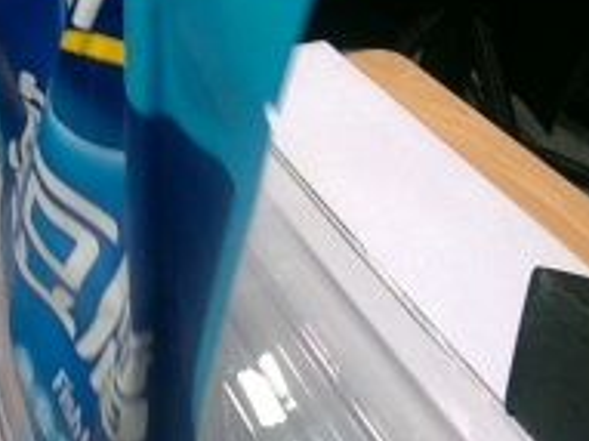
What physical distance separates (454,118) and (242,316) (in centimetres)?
28.9

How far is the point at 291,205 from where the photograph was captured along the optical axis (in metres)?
0.419

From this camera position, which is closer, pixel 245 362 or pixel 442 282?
pixel 245 362

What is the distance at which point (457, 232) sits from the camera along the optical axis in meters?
0.420

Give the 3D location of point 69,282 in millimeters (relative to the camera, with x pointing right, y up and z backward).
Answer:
(-53, -14, -152)

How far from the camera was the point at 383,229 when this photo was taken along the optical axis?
1.357 feet

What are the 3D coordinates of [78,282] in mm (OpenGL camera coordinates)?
(-50, -14, -149)

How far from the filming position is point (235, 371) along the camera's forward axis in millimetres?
317

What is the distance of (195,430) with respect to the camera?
13.3cm

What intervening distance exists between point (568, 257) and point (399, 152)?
0.416 ft

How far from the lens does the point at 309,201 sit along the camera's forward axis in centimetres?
42.3

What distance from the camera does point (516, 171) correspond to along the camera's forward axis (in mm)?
510

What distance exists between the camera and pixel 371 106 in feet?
1.710

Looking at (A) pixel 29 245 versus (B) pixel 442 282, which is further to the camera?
(B) pixel 442 282

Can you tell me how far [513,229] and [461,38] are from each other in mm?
1252

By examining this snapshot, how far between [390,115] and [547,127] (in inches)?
48.17

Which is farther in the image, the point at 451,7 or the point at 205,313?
the point at 451,7

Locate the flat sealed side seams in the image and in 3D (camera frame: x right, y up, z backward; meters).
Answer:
[171,214], at (-0.020, 0.001, -0.108)
